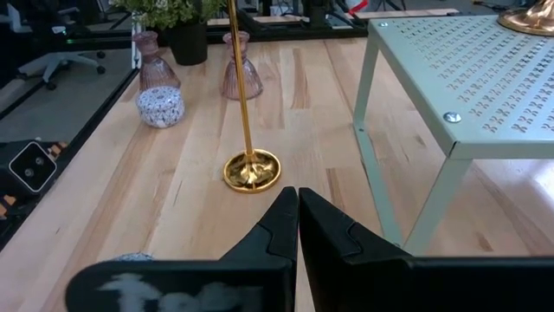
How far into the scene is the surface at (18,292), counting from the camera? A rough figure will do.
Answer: The camera is 23 cm from the surface at (18,292).
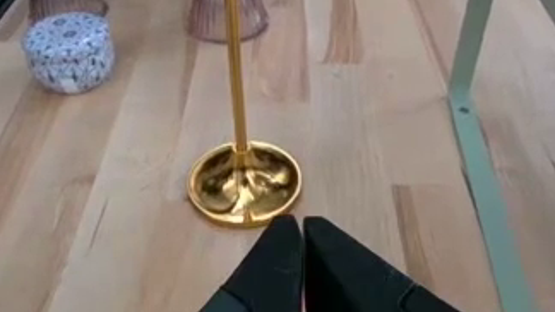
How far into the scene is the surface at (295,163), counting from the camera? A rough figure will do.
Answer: The camera is 33 cm from the surface at (295,163).
